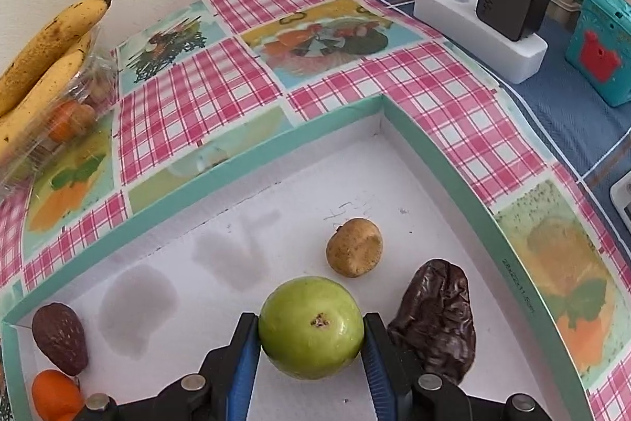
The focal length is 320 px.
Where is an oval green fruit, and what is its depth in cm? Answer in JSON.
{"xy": [309, 320], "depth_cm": 9.6}
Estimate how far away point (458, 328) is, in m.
0.11
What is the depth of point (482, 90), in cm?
17.5
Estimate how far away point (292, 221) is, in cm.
16.5
